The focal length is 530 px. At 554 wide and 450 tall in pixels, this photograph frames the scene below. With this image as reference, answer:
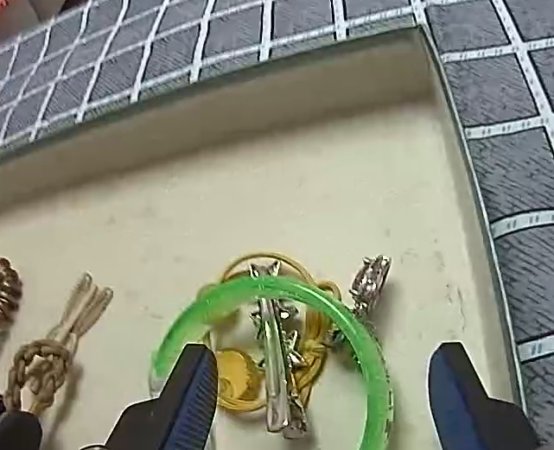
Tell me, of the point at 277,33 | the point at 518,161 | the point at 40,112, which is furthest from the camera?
the point at 40,112

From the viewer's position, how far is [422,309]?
0.161 meters

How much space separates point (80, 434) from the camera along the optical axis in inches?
7.15

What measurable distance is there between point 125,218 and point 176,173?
3.0 centimetres

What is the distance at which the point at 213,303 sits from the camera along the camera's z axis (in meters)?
0.163

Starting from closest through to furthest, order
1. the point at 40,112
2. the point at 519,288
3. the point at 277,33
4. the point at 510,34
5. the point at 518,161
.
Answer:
the point at 519,288 < the point at 518,161 < the point at 510,34 < the point at 277,33 < the point at 40,112

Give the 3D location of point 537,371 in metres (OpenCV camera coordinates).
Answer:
(0.076, 0.044, 0.139)

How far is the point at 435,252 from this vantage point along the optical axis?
0.170m

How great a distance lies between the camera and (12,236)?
259 mm

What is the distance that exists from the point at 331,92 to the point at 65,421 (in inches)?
6.54

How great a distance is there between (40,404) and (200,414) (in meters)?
0.121

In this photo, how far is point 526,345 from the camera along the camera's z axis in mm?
143

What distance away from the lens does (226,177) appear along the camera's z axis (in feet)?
0.720

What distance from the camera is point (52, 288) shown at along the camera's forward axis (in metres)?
0.226

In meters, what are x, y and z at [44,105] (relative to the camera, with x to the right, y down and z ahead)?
(-0.155, -0.078, 0.324)

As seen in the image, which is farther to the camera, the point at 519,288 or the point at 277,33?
the point at 277,33

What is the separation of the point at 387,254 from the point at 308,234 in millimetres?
30

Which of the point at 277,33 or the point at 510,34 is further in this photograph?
the point at 277,33

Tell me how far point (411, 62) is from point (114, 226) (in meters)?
0.143

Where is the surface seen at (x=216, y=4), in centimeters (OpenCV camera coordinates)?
(-3.9, -13.5, 30.6)

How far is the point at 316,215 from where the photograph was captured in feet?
0.636

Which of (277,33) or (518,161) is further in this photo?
(277,33)

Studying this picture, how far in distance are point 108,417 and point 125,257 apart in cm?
6.7
